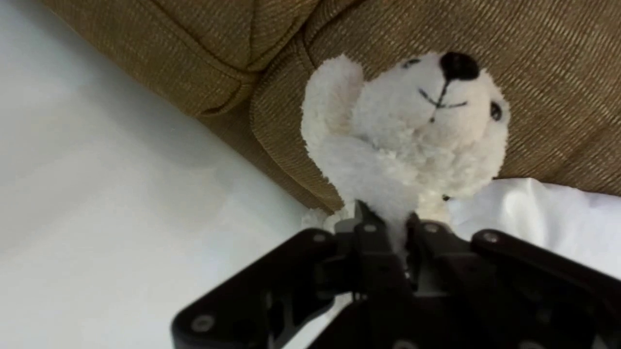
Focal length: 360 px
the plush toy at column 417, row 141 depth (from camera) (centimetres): 14.1
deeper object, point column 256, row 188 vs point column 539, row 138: point column 256, row 188
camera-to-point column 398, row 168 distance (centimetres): 14.9
